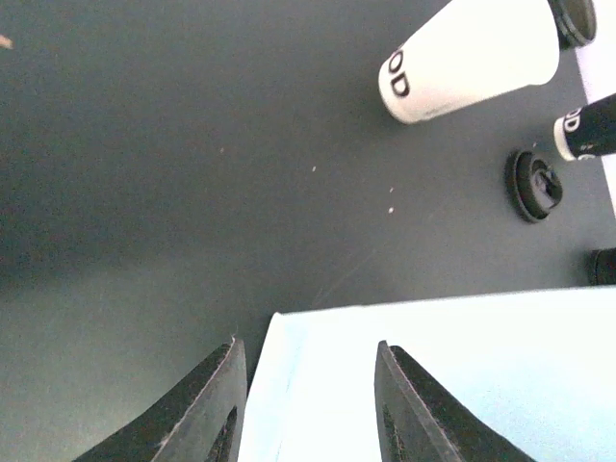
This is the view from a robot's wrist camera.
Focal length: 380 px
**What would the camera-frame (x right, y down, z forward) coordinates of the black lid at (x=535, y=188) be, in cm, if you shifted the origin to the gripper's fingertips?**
(25.3, -8.4, 32.3)

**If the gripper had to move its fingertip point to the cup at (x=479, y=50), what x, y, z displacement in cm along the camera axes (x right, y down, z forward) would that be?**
(11.0, -15.2, 14.7)

